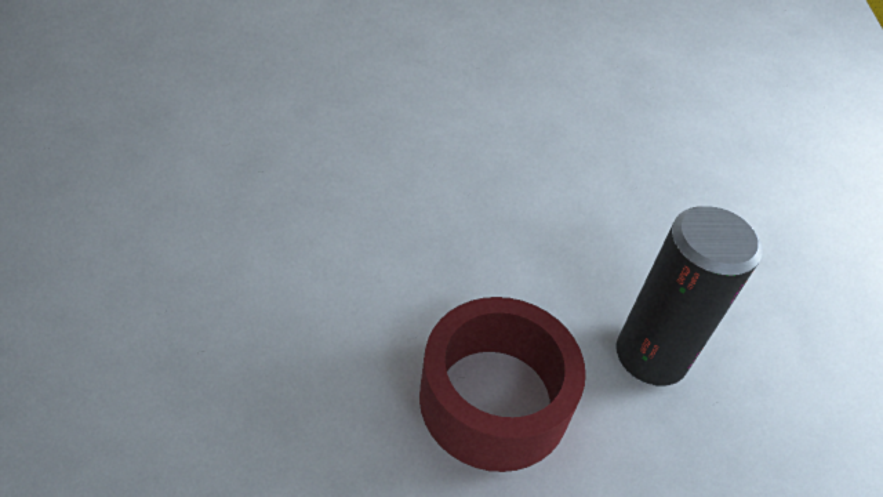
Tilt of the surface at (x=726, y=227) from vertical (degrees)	90 deg
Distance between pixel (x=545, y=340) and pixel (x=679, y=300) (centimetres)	9 cm
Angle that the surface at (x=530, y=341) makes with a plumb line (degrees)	0 deg
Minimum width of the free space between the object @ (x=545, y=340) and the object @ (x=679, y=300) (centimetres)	5 cm
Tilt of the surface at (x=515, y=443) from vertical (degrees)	1 deg
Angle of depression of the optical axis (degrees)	49 deg
